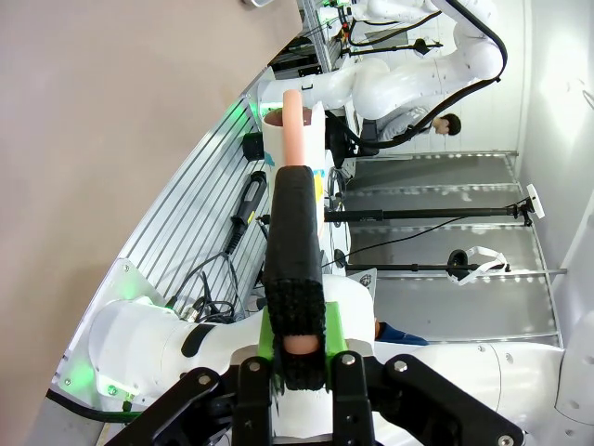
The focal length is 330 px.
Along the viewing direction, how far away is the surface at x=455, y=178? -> 3.82 metres
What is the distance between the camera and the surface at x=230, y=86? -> 0.56 metres
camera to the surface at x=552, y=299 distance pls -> 2.52 metres
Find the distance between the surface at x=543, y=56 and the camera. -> 2.40 metres
